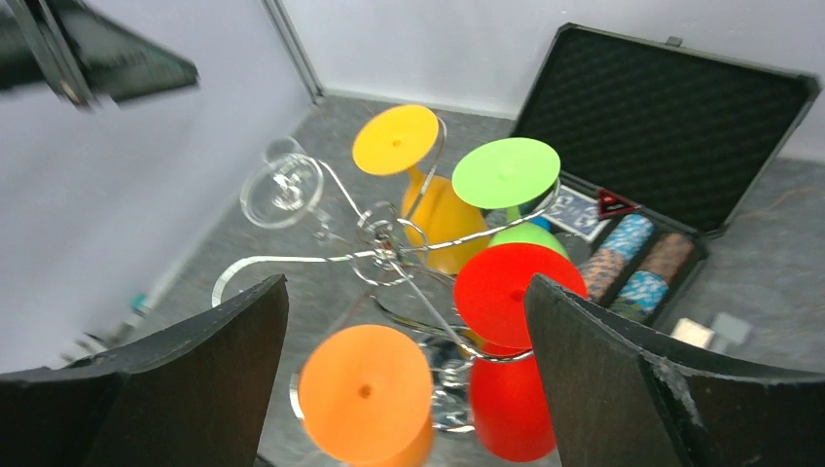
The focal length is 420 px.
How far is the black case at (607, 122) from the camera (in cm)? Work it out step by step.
Actual size ≈ 33.4 cm
Endpoints: (538, 75), (736, 210)
Size in the image = √((736 - 538)² + (210 - 75)²) = 240 px
Distance from the camera = focal length · actual size / size in the image = 420 · 33.4 / 240 = 58.5 cm
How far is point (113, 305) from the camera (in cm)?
79.2
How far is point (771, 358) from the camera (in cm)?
48.5
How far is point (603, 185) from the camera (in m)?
0.616
